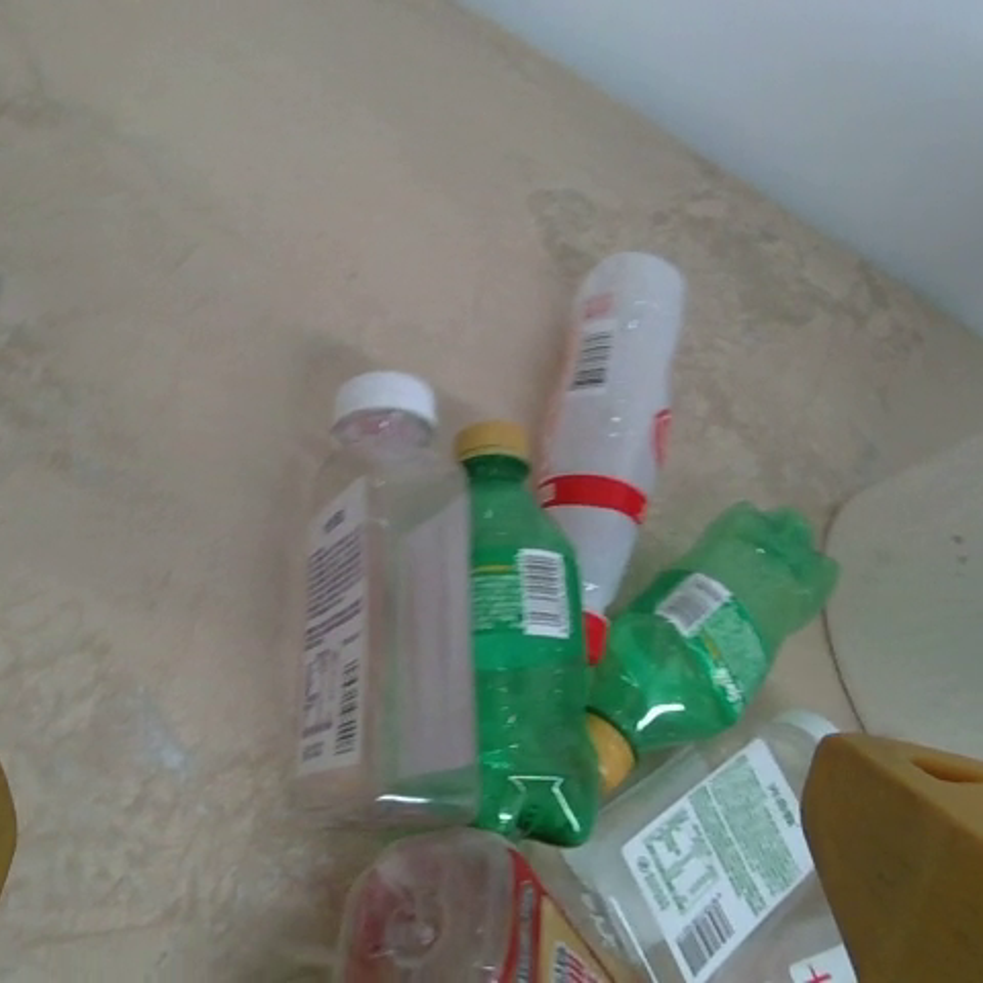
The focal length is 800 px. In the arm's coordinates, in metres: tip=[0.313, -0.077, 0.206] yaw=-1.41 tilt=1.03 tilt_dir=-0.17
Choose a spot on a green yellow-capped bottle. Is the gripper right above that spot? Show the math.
Green yellow-capped bottle: pixel (525, 646)
Going straight down, the gripper lands at: (103, 853)
Gap right in the picture ≈ 0.117 m
Gap up in the picture ≈ 0.066 m
Picture right, in the arm's axes = (cos(yaw), sin(yaw)) = (cos(-1.41), sin(-1.41)) = (0.160, -0.987)
Picture up, in the arm's axes = (-sin(yaw), cos(yaw)) = (0.987, 0.160)
Move = gap right * picture right + gap up * picture up = 0.117 * (0.160, -0.987) + 0.066 * (0.987, 0.160) = (0.084, -0.105) m
New position = tip + move = (0.313, -0.077) + (0.084, -0.105) = (0.397, -0.182) m
Distance to move = sqrt(0.084^2 + (-0.105)^2) = 0.134 m
Lined up (within 0.02 m)? 0.134 >= 0.02, so no
